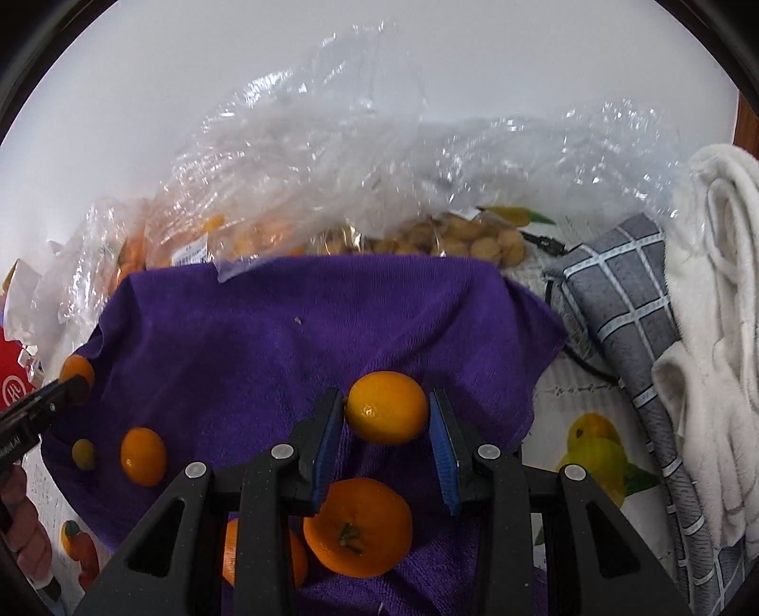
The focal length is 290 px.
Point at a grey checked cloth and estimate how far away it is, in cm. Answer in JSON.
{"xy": [625, 312], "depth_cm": 12.4}
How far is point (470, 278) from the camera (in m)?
0.151
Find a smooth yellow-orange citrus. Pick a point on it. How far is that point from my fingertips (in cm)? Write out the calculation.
Where the fingertips would meet: pixel (387, 403), depth ≈ 12.9 cm
Smooth yellow-orange citrus: pixel (387, 413), depth ≈ 10.5 cm
Forward = object depth - fingertip depth = 10.5 - 12.9 = -2.4 cm
Right of the fingertips ≈ 0.0 cm
Down from the fingertips ≈ -0.2 cm
Total distance = √(forward² + right² + down²) = √((-2.4)² + 0.0² + (-0.2)²) = 2.4 cm
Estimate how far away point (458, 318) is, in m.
0.151
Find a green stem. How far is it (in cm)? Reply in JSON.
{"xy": [346, 539], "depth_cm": 7.7}
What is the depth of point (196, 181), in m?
0.203
